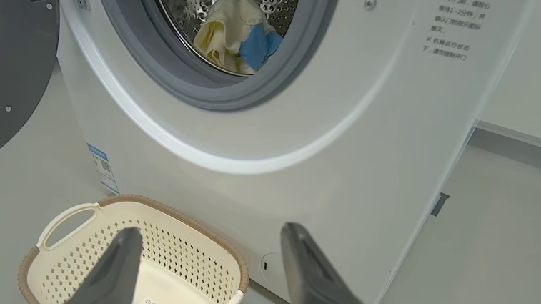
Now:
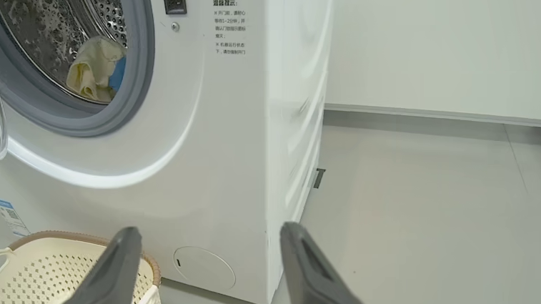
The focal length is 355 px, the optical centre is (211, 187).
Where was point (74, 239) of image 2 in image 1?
[163, 211]
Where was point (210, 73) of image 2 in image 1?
[402, 73]
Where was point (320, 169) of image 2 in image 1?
[443, 195]
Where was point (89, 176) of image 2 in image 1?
[195, 150]
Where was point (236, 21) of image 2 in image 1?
[472, 14]
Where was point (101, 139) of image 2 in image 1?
[224, 115]
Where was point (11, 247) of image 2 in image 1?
[101, 203]
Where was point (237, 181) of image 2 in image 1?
[380, 208]
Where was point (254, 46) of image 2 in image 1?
[481, 52]
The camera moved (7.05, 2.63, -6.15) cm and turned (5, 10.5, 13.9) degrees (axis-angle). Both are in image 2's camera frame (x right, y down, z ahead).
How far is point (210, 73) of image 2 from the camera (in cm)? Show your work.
In image 1: (402, 73)
Lens distortion: small
With the camera's turn undone = (402, 73) rotated by (-5, -10.5, -13.9) degrees = (296, 82)
Disparity in x = 296 - 210 = 86 px
Pixels from centre = 296 - 211 = 85 px
Depth = (focal length × move right - pixels from centre × move ahead) / disparity = (355 × 7.05 - 85 × (-6.15)) / 86 = (2502.75 - (-522.75)) / 86 = 3025.5 / 86 = 35.2 cm
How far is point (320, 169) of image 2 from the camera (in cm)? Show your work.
In image 1: (443, 195)
Lens distortion: small
With the camera's turn undone = (443, 195) rotated by (-5, -10.5, -13.9) degrees = (359, 180)
Disparity in x = 359 - 320 = 39 px
Pixels from centre = 359 - 211 = 148 px
Depth = (focal length × move right - pixels from centre × move ahead) / disparity = (355 × 7.05 - 148 × (-6.15)) / 39 = (2502.75 - (-910.2)) / 39 = 3412.95 / 39 = 87.5 cm
